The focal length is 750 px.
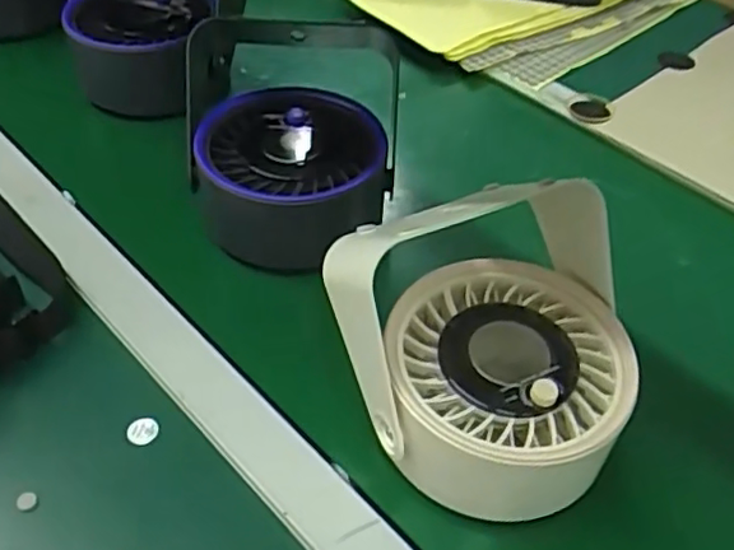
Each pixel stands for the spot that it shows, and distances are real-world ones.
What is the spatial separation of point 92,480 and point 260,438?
9.9 centimetres

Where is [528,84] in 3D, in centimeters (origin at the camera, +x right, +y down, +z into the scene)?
(16.1, -19.0, 74.7)

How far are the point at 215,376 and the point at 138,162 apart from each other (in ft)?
0.933

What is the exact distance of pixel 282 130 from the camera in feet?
1.837

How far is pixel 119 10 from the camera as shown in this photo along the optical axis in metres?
0.660

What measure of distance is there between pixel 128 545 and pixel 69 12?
1.623 feet

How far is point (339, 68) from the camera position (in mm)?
685

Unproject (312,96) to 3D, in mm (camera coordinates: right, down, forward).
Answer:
(-42, -139, 581)

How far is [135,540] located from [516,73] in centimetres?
55.8

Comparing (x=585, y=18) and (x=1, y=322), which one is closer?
(x=1, y=322)

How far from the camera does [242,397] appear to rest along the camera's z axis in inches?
18.45

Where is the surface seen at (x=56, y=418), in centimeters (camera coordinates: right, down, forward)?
(-19.0, 8.8, 45.7)

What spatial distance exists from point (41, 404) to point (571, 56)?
604mm

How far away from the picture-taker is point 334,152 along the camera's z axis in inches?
21.48

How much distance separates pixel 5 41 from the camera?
0.775 m

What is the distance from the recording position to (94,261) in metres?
0.540

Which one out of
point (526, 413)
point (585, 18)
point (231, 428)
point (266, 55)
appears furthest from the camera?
point (585, 18)

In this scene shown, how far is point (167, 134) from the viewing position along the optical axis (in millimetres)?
667

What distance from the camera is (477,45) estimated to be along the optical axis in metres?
0.758

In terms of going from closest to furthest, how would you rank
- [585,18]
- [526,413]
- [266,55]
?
[526,413] → [266,55] → [585,18]

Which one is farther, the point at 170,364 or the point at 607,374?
the point at 170,364

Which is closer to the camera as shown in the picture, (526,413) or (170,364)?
(526,413)

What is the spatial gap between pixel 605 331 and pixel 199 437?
250 millimetres
